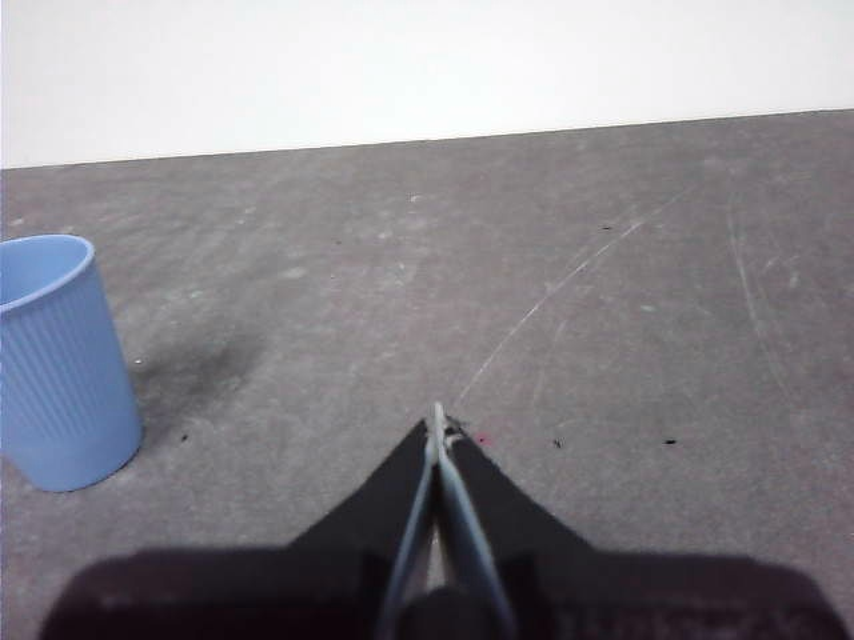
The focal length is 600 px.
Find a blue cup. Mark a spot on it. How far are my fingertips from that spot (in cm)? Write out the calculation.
Where the fingertips would meet: pixel (437, 434), depth ≈ 13.4 cm
Blue cup: pixel (70, 419), depth ≈ 26.9 cm
Ahead = object depth - fingertip depth = 26.9 - 13.4 = 13.5 cm
Right of the fingertips ≈ -16.3 cm
Down from the fingertips ≈ 1.9 cm
Distance = sqrt(ahead^2 + right^2 + down^2) = sqrt(13.5^2 + (-16.3)^2 + 1.9^2) = 21.2 cm
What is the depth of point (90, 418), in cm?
27.8
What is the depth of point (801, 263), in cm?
41.0
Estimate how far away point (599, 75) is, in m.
0.680
